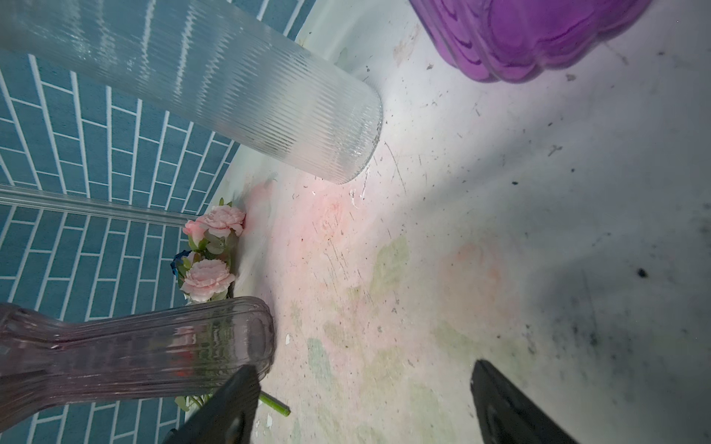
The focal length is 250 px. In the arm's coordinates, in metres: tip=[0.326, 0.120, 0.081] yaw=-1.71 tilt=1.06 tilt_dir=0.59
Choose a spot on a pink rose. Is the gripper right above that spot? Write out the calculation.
Pink rose: at (208, 278)
Where the gripper would land: (456, 348)
Error right in the image ≈ -0.392 m
Error up in the image ≈ 0.049 m
Image right, in the arm's axes = (cos(yaw), sin(yaw)) = (cos(-1.71), sin(-1.71)) = (-0.139, -0.990)
Image up, in the arm's axes = (-sin(yaw), cos(yaw)) = (0.990, -0.139)
Move = error right * image right + error up * image up = -0.392 * (-0.139, -0.990) + 0.049 * (0.990, -0.139) = (0.103, 0.381) m
Goal = tip + move = (0.326, 0.120) + (0.103, 0.381) = (0.429, 0.501) m
Distance to move = sqrt(0.103^2 + 0.381^2) = 0.395 m
Lined up (within 0.02 m)? 0.395 >= 0.02, so no
